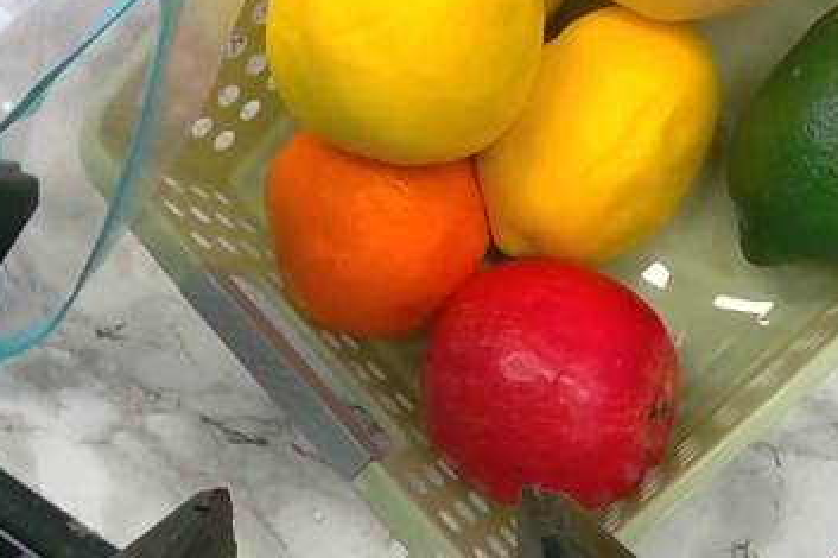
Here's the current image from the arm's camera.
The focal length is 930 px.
[request] Sharing only one half of the picture, right or left, which half would mostly show the basket at pixel column 758, row 333?
[reply] right
[request] After a quarter turn to the right, which edge would the red apple at pixel column 547, row 364 be closer to, the top or bottom?
[reply] bottom
